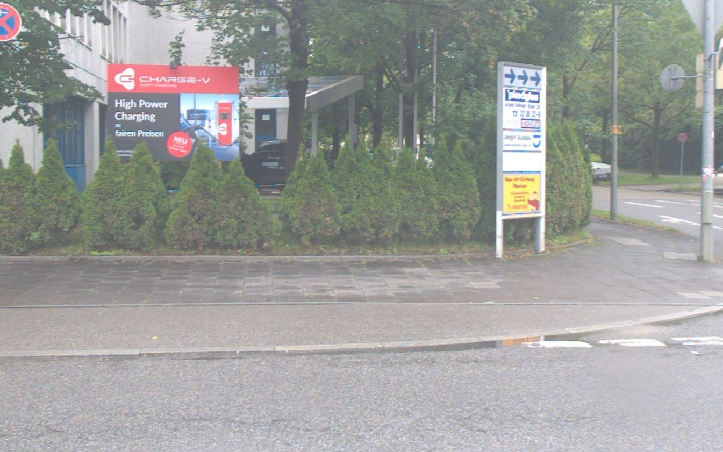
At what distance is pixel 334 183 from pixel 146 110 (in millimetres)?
3135

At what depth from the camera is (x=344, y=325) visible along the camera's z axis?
8612 millimetres

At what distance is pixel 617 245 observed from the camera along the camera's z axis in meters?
15.0

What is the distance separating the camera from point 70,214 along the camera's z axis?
12268 mm

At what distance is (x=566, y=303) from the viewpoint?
32.6 feet

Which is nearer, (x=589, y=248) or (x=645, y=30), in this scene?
(x=589, y=248)

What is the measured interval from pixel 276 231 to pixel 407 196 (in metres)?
2.00

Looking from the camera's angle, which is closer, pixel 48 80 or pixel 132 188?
pixel 132 188

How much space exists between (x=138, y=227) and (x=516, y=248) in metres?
5.76

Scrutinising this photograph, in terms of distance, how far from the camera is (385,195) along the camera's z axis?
1276cm

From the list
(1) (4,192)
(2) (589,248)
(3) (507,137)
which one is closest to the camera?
(1) (4,192)

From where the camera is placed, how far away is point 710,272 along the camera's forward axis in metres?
12.5

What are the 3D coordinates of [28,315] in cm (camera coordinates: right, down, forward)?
(-341, 87, 888)

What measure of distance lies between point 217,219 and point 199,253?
20.8 inches

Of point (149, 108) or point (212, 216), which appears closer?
point (212, 216)

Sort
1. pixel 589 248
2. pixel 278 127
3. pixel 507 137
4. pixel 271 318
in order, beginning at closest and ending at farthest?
1. pixel 271 318
2. pixel 507 137
3. pixel 589 248
4. pixel 278 127

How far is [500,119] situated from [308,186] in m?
3.08

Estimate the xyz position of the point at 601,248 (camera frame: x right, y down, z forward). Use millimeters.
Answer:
(4033, 361, 14690)

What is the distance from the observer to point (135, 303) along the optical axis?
9531 mm

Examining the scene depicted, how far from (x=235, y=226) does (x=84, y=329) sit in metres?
4.24

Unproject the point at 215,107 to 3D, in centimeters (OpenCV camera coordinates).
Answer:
(-228, -177, 1346)

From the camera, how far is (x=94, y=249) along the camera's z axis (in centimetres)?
1241

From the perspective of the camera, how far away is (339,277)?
37.2 feet
